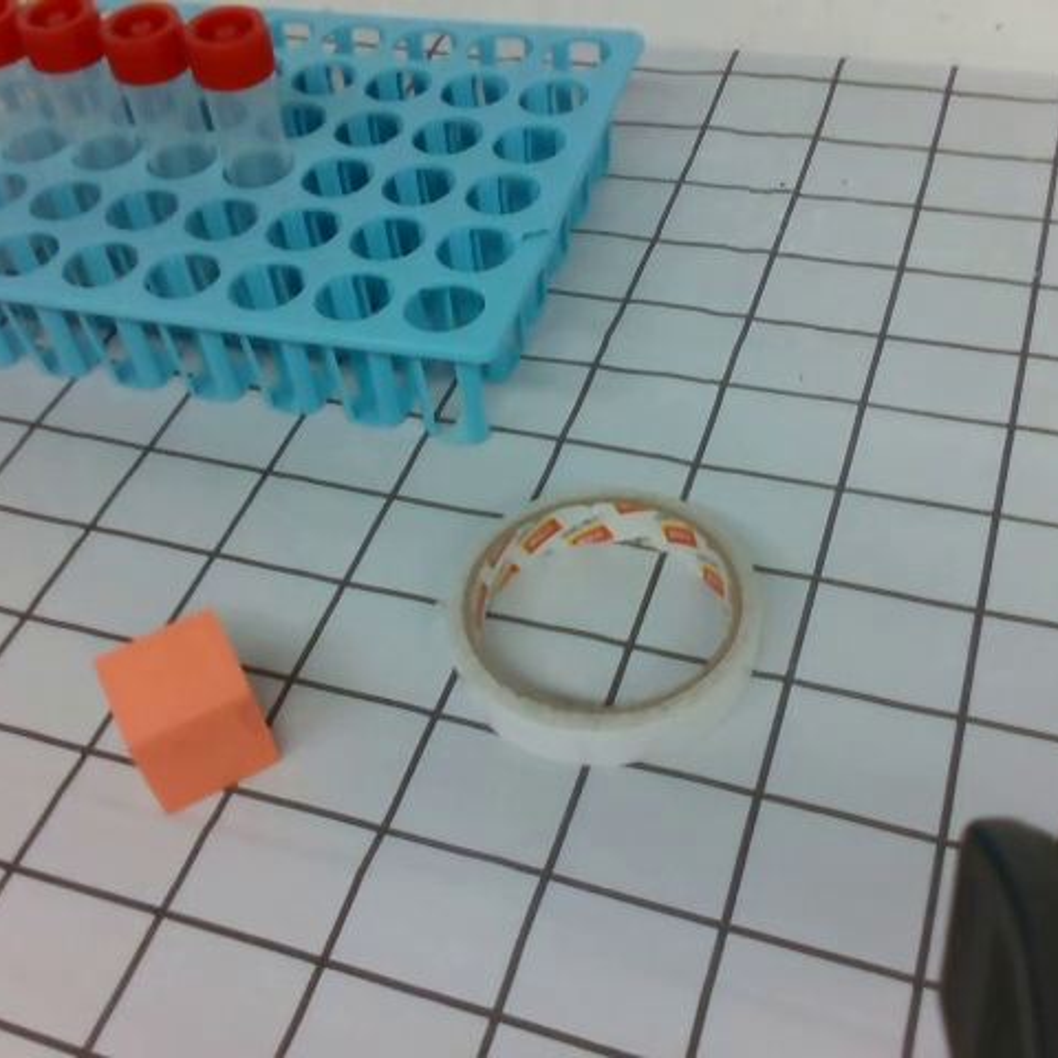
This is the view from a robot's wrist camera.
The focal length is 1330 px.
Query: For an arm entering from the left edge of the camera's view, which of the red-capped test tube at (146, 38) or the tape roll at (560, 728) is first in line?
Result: The red-capped test tube
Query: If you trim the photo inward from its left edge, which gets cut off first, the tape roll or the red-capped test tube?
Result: The red-capped test tube
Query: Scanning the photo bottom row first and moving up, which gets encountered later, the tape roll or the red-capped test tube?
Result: The red-capped test tube
